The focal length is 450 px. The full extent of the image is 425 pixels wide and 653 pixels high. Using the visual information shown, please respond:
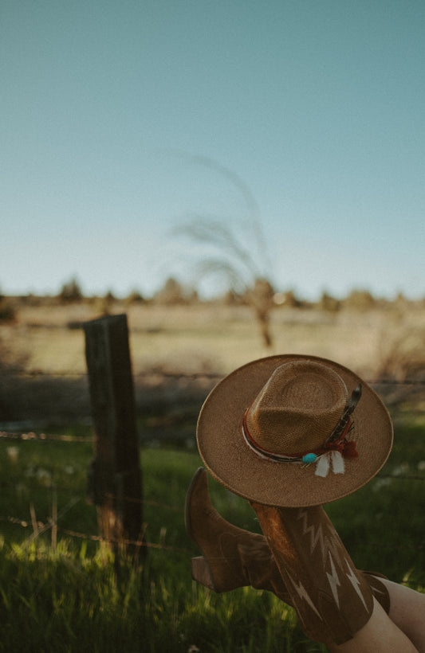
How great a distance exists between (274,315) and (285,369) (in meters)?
12.4

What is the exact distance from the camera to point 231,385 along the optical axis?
5.53 ft

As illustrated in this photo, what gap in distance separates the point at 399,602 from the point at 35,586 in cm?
167

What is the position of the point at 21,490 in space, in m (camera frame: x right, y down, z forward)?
(-1.64, 1.41, 3.86)

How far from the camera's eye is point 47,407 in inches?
328

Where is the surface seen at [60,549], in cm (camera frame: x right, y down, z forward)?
(-82, 121, 245)

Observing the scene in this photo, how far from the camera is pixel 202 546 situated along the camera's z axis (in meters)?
1.83

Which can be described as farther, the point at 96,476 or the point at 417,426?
the point at 417,426

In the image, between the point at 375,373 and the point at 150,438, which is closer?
the point at 150,438

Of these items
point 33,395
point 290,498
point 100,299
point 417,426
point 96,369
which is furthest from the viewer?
point 100,299

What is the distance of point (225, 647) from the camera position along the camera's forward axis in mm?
1862

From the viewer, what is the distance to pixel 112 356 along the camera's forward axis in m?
2.29

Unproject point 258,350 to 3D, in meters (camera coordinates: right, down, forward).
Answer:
(1.37, 0.72, 13.34)

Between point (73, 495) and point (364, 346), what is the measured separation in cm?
738

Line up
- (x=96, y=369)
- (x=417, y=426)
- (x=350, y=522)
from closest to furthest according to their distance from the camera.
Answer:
(x=96, y=369) → (x=350, y=522) → (x=417, y=426)

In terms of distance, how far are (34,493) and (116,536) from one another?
186cm

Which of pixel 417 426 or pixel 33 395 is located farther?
pixel 33 395

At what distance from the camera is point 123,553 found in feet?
7.64

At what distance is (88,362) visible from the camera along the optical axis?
7.73 ft

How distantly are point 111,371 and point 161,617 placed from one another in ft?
3.73

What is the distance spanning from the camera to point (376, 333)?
9422 mm

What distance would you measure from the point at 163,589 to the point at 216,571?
17.8 inches

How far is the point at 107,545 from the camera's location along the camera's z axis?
2371 millimetres
